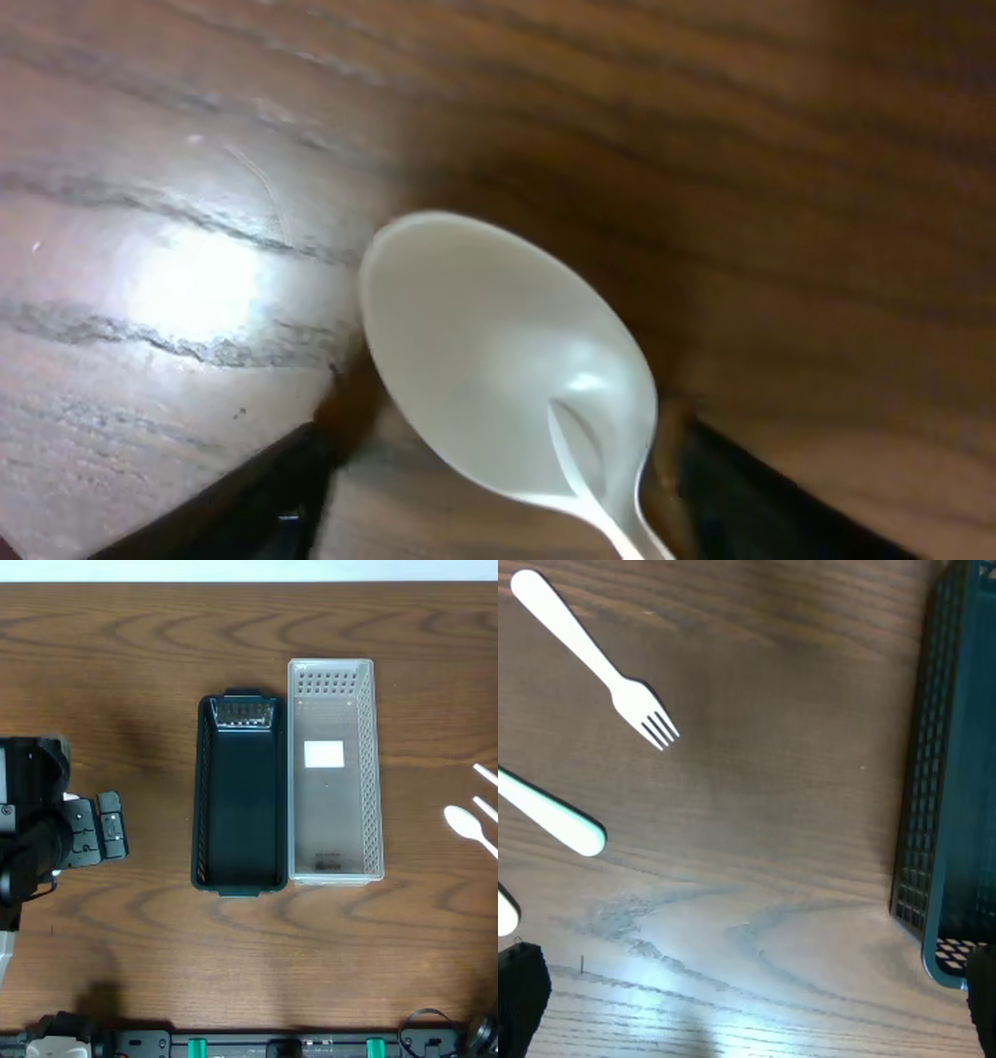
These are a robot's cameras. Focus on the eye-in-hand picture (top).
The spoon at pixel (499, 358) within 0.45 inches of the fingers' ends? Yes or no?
no

